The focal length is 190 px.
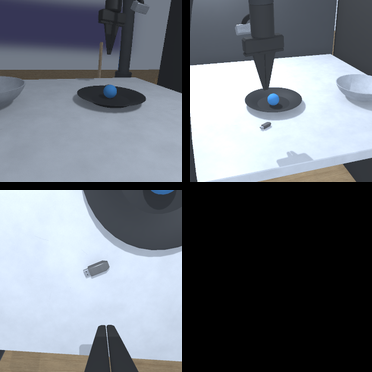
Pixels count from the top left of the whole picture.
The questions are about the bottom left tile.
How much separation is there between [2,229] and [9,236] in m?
0.011

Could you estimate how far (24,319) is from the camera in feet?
0.996

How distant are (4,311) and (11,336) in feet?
0.167

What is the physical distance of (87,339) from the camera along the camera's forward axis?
326 mm

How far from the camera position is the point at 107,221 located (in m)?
0.225

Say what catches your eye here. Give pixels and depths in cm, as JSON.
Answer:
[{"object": "plug", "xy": [96, 268], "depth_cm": 25.9}]

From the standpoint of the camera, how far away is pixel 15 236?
24.7cm

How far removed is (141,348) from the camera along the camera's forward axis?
34.0 cm

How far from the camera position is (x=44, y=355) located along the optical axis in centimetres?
120.0

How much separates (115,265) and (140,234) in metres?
0.056

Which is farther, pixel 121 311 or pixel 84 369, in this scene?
pixel 84 369

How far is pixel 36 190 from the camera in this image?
22.6 centimetres

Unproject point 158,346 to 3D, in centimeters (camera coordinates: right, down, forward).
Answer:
(12.3, 11.8, 33.9)

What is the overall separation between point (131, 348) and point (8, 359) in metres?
1.116

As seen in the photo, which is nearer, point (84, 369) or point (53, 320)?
point (53, 320)

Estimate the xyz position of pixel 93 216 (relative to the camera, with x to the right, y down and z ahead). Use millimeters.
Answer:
(3, -82, 240)

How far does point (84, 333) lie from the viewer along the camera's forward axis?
32.0 centimetres
